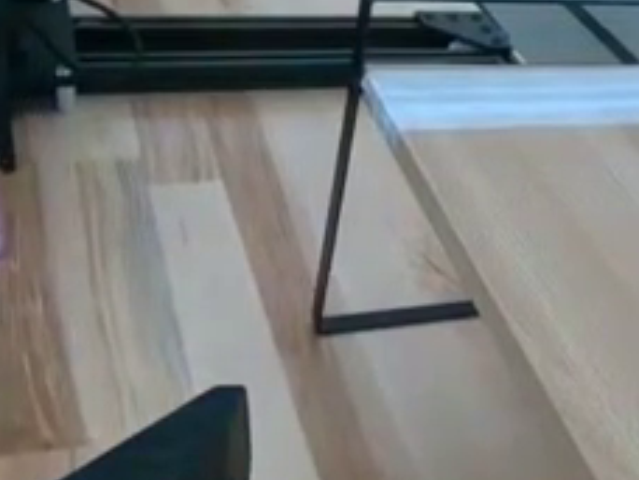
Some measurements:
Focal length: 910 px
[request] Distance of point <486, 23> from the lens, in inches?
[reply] ~29.2 inches
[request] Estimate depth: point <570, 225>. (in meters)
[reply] ~0.309 meters
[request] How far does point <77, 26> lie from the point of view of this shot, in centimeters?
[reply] ~68.0 centimeters
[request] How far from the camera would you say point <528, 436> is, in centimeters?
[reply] ~43.3 centimeters
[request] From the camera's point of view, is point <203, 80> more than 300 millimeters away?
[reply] yes
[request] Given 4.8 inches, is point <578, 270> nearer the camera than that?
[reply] no
